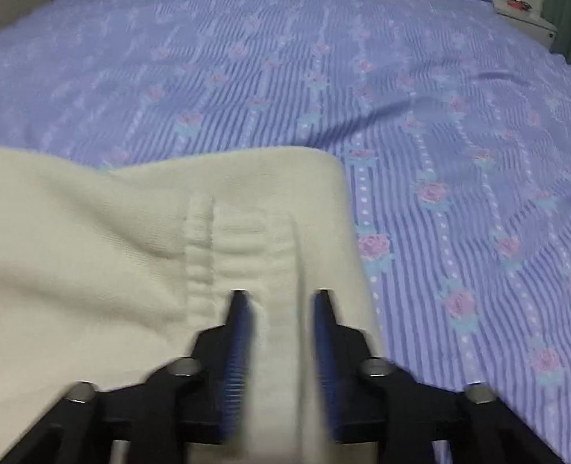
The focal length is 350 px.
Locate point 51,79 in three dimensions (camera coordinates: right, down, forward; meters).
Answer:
(-0.308, -0.194, 0.351)

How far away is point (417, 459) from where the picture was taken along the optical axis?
0.166ft

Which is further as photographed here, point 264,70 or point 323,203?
point 264,70

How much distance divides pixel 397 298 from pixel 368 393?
0.110 metres

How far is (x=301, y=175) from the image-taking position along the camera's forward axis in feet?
0.577

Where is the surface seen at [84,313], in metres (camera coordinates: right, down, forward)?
(-0.080, 0.034, 0.122)

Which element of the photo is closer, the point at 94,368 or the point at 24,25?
the point at 94,368

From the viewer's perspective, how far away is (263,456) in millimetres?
90

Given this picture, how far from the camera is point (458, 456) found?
5.8 centimetres

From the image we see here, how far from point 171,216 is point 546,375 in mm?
210

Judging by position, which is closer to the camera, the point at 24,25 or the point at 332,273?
the point at 332,273

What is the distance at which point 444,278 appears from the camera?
18.4cm

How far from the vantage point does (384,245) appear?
19.9 cm

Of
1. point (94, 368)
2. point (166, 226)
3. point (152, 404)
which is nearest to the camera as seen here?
point (152, 404)

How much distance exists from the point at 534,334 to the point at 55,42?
0.740m

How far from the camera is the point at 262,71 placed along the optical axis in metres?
0.330

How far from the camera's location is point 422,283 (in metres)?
0.183

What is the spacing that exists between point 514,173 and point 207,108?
0.878 feet

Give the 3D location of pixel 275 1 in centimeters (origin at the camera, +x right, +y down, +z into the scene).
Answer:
(-1.6, -39.2, 50.6)

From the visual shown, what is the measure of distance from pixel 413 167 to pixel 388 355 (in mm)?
143

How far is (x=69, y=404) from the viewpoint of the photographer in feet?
0.200

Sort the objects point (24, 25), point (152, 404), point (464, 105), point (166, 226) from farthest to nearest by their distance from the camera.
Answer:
point (24, 25)
point (464, 105)
point (166, 226)
point (152, 404)

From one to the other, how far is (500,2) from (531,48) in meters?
1.217
